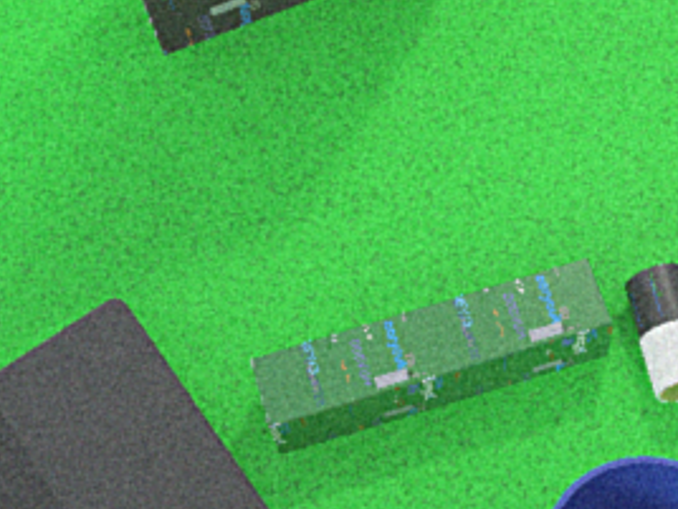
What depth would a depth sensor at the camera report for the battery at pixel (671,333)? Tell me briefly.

It's 0.763 m away.

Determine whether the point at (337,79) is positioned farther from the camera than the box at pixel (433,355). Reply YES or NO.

YES

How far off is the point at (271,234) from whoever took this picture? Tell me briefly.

0.843 m or so.

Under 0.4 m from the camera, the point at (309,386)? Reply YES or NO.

NO

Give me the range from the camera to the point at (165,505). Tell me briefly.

Roughly 0.772 m.

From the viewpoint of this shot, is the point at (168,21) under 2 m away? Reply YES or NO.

YES

